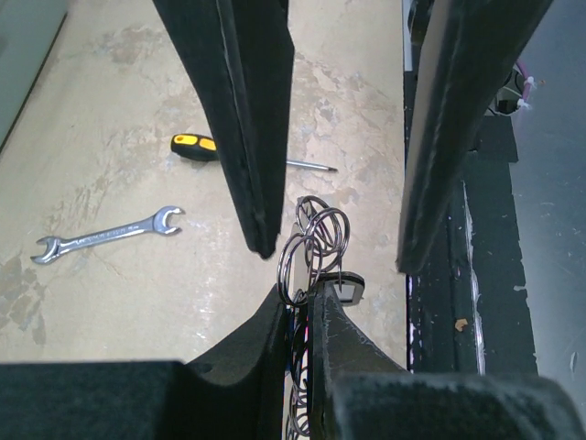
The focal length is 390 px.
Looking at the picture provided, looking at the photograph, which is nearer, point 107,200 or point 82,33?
point 107,200

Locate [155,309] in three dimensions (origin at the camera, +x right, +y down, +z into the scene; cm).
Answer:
(-14.0, 9.2, 41.5)

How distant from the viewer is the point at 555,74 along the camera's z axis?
460 mm

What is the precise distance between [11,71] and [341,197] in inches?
18.65

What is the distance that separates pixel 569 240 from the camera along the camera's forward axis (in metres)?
0.37

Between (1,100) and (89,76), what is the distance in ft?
0.36

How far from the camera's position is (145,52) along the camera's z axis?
1.958 feet

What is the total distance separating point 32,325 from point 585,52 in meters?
0.72

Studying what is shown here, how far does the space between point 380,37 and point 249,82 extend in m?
0.54

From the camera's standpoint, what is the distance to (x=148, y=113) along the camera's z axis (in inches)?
21.29

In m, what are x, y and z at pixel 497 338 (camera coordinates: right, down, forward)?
(0.187, 0.108, 0.341)

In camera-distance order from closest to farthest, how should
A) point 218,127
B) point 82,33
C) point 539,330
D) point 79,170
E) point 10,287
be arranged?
point 218,127 → point 539,330 → point 10,287 → point 79,170 → point 82,33

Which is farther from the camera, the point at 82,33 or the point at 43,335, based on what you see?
the point at 82,33

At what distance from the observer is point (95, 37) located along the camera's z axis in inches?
24.79

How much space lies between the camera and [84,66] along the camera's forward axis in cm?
60.2

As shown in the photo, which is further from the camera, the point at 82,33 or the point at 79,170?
the point at 82,33

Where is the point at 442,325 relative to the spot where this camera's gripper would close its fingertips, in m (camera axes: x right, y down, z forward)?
(0.136, 0.074, 0.209)

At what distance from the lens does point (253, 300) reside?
40.3 centimetres

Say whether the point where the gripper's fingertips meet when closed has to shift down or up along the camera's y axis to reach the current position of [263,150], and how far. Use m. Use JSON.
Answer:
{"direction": "up", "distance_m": 0.040}

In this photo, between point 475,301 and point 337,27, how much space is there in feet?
1.39

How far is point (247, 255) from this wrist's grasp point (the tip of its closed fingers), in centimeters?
28.4

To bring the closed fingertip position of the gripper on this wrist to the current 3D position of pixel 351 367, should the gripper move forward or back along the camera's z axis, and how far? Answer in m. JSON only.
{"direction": "back", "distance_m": 0.075}

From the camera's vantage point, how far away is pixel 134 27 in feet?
2.06

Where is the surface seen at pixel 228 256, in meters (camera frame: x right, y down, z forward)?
(-0.068, 0.039, 0.429)

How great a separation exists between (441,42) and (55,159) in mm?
574

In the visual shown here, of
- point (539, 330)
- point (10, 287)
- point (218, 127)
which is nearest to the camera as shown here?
point (218, 127)

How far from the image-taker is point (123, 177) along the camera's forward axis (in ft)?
1.64
